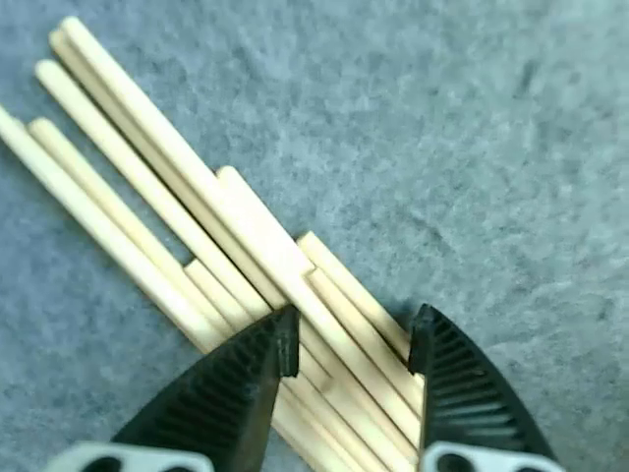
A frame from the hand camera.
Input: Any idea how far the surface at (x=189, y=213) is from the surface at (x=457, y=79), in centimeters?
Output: 7.6 cm
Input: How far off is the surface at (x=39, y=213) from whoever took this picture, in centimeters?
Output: 11.5 cm
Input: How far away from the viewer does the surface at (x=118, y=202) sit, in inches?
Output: 4.5 in
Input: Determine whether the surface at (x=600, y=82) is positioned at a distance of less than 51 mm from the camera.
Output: no
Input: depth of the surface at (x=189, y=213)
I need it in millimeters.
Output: 116 mm
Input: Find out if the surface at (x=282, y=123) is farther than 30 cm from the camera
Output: no
